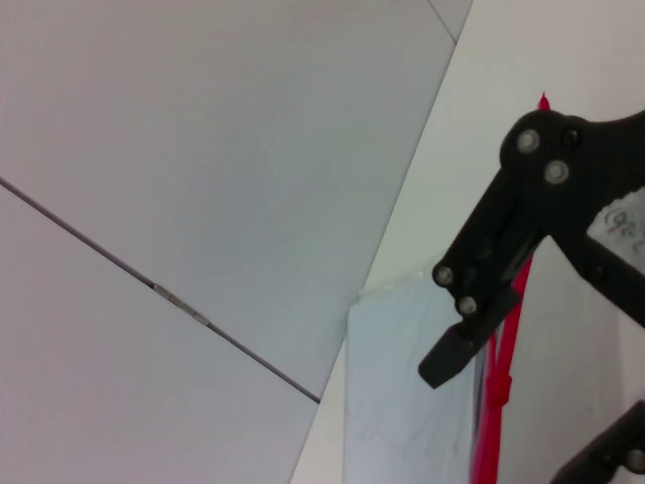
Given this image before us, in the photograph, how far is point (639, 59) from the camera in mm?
484

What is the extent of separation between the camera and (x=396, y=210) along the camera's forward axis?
22.00 inches

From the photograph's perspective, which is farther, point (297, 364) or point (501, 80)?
point (501, 80)

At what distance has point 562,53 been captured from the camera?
54.5 cm

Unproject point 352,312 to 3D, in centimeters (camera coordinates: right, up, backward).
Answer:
(3.0, -5.6, -50.4)

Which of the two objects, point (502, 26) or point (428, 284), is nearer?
point (428, 284)

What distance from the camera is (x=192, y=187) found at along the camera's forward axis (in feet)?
1.307

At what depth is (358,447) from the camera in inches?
17.06

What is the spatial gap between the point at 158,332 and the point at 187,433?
0.067 m

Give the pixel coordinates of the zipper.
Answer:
(499, 394)

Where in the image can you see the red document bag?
(493,424)

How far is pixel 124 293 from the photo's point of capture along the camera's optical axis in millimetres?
360

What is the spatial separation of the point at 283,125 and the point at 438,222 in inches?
6.06

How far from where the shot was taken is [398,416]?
42.4 centimetres

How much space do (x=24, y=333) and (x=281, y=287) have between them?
181mm

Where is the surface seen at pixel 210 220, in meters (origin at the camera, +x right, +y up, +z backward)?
(-0.070, 0.016, -0.407)

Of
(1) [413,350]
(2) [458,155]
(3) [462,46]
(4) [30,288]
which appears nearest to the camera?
(4) [30,288]

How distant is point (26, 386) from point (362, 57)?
0.369 m

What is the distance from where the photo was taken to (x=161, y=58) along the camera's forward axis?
38.7 centimetres
